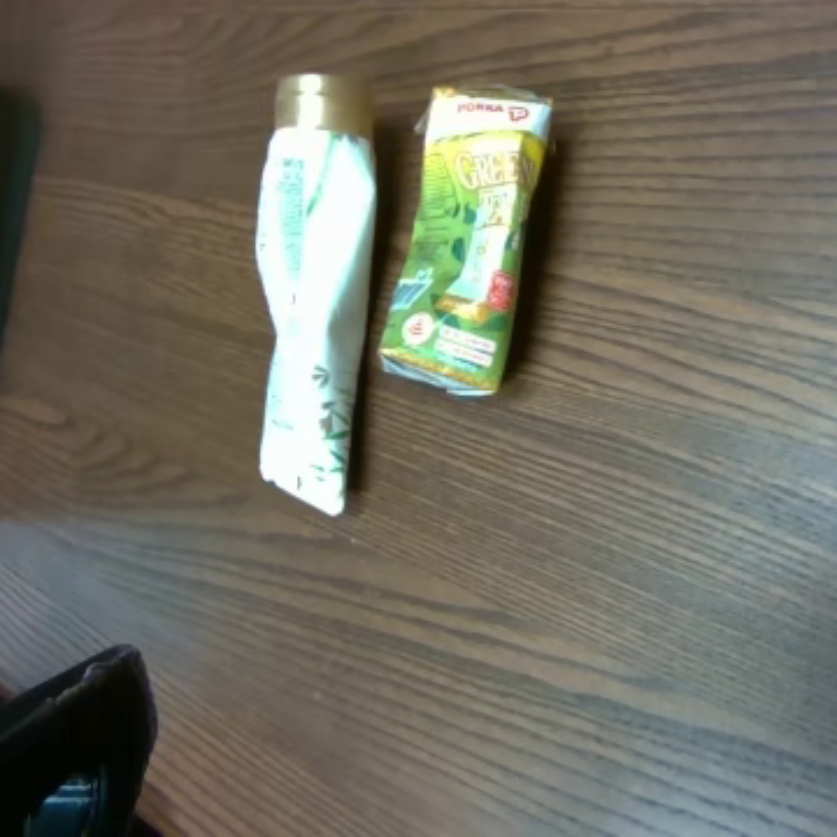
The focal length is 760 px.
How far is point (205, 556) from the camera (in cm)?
44.3
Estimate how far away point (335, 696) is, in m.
0.388
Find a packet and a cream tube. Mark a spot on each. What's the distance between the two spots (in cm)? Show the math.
Packet: pixel (442, 345), depth ≈ 32.6 cm
Cream tube: pixel (315, 233), depth ≈ 35.7 cm
Offset in the image plane ≈ 8.5 cm
Depth offset = 35.7 − 32.6 = 3.1 cm
Distance = √(offset in the image plane² + depth offset²) = √(8.5² + 3.1²) = 9.0 cm
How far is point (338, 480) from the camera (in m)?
0.382
